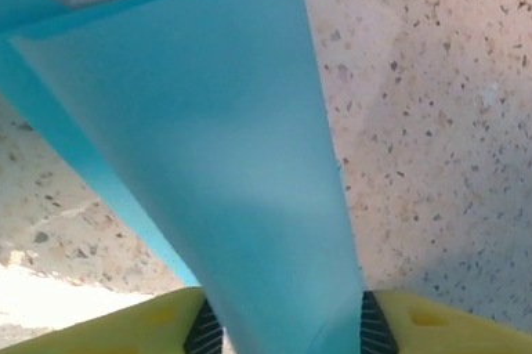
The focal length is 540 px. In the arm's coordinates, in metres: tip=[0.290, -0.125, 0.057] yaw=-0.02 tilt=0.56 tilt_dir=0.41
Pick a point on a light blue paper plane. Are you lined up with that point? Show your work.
Light blue paper plane: at (176, 94)
Spot straight below the gripper: (208, 222)
Error right in the image ≈ -0.006 m
Error up in the image ≈ 0.032 m
Image right, in the arm's axes = (cos(yaw), sin(yaw)) = (cos(-0.02), sin(-0.02)) = (1.000, -0.020)
Image up, in the arm's axes = (-sin(yaw), cos(yaw)) = (0.020, 1.000)
Move = error right × image right + error up × image up = -0.006 × (1.000, -0.020) + 0.032 × (0.020, 1.000) = (-0.005, 0.032) m
Goal = tip + move = (0.290, -0.125) + (-0.005, 0.032) = (0.285, -0.093) m
Distance to move = √((-0.005)² + 0.032²) = 0.032 m
Lined up (within 0.02 m)? 0.032 ≥ 0.02, so no
